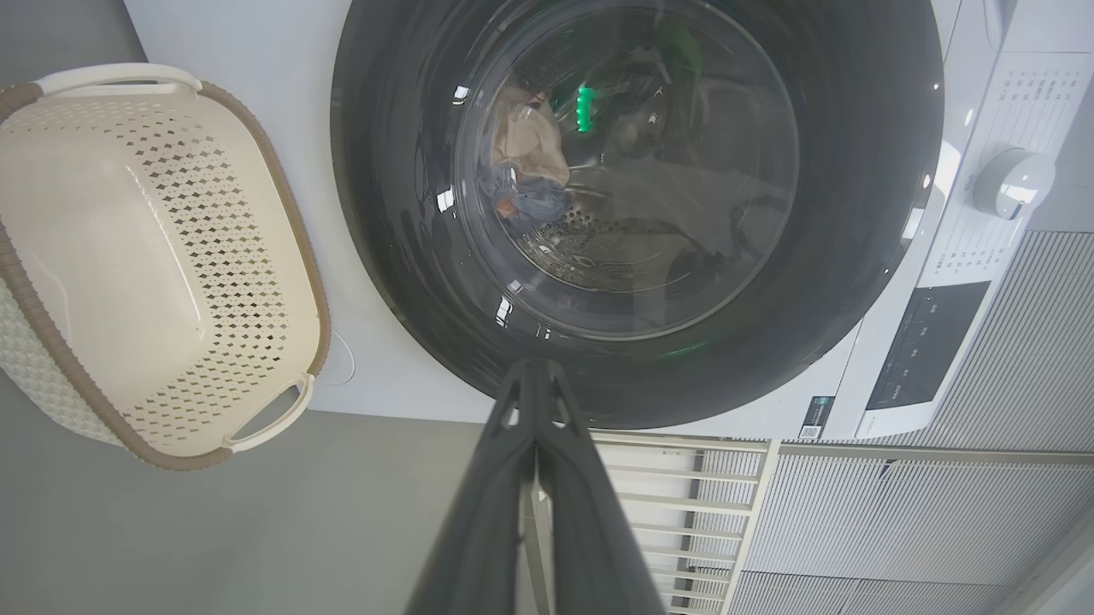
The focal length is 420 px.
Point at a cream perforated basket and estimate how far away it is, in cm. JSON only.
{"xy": [282, 206], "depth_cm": 40.1}
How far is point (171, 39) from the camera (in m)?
0.35
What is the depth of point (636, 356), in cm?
39.5
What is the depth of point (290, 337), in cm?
44.1
